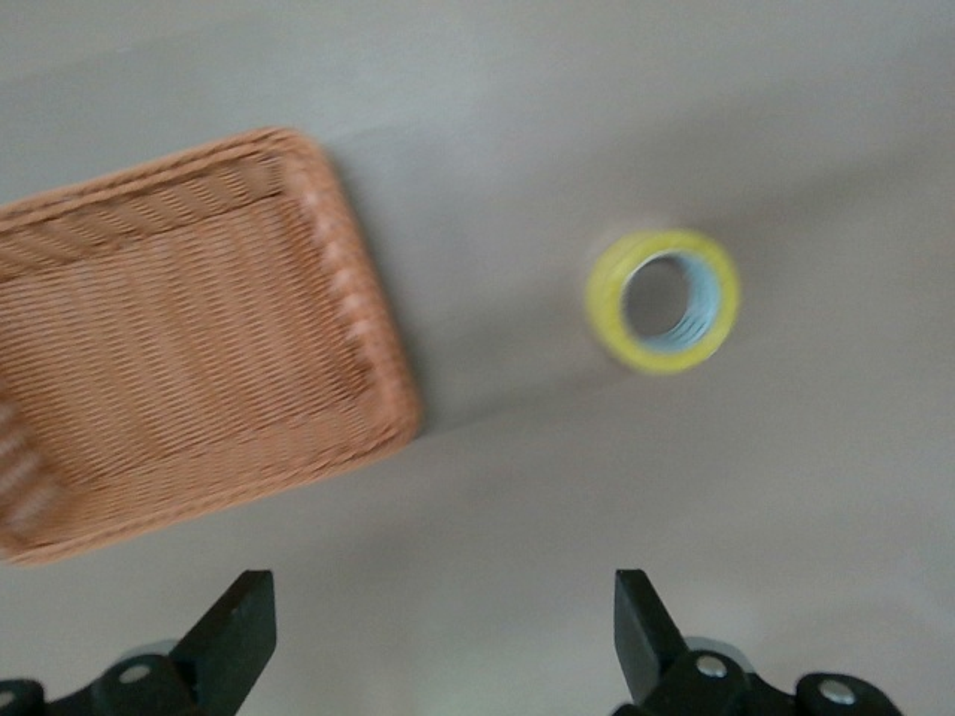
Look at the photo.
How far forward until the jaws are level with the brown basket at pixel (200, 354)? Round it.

0.30 m

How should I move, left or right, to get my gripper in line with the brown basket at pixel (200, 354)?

Left

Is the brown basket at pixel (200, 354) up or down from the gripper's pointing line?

Up

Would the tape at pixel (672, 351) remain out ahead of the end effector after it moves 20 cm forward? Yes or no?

Yes

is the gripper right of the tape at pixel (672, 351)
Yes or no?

No

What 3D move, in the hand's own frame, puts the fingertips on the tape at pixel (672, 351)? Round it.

0.16 m right, 0.05 m up, 0.30 m forward

